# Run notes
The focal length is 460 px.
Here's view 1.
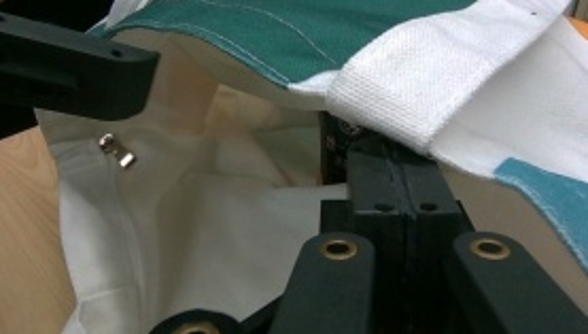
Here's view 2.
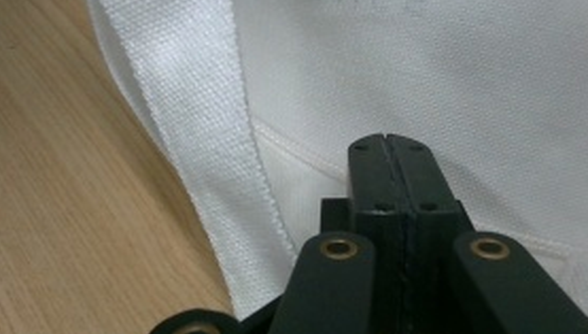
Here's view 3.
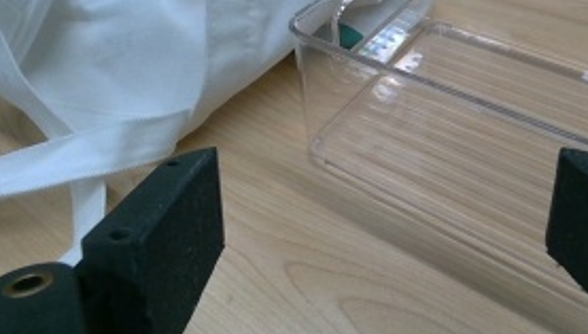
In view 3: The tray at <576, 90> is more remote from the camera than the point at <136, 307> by 188 mm.
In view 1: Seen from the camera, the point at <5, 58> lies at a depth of 113 mm.
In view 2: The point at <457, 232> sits 76 mm from the camera.
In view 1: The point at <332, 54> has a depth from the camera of 139 mm.
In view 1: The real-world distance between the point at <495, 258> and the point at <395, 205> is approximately 20 mm.
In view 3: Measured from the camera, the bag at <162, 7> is 280 mm away.
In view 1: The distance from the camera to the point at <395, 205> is 81 mm.
